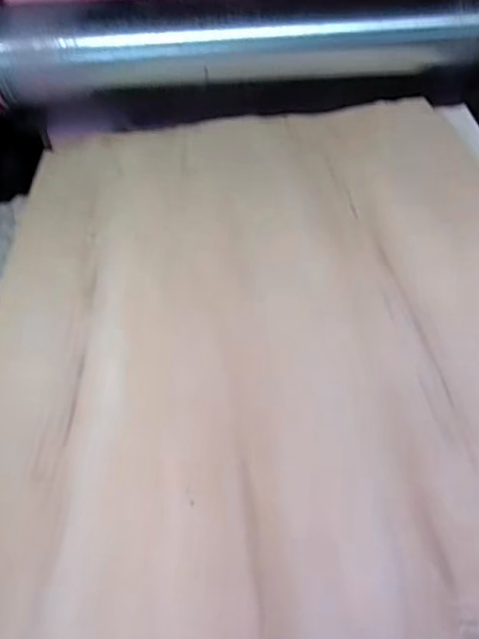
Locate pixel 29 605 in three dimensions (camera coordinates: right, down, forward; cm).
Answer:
(-18.6, 25.3, 51.2)

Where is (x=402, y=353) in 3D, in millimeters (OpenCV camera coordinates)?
(210, 44, 722)

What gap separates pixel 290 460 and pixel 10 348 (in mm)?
424

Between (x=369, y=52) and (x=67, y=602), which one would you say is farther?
(x=369, y=52)

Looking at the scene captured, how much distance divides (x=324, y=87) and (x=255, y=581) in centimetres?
106.9

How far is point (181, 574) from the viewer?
530 mm

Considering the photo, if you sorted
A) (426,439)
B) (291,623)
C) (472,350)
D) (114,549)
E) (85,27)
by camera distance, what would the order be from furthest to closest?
(85,27)
(472,350)
(426,439)
(114,549)
(291,623)

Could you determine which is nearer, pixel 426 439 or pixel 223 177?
pixel 426 439

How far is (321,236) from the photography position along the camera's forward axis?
89.2cm

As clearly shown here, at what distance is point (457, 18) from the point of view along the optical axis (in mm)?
1115

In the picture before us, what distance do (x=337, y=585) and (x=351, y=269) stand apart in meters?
0.460

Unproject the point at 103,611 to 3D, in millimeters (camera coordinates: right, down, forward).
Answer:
(-119, 256, 507)

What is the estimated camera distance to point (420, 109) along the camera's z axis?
3.868ft

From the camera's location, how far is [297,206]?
0.957 m

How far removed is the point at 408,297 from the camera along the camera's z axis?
0.797m

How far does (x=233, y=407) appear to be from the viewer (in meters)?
0.680

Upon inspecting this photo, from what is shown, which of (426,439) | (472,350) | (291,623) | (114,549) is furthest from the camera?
(472,350)

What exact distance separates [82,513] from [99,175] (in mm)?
705

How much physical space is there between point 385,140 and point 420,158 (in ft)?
0.315

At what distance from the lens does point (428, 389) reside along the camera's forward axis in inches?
26.87

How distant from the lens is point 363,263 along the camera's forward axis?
845 millimetres

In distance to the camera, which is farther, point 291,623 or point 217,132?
point 217,132

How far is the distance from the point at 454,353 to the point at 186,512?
392mm
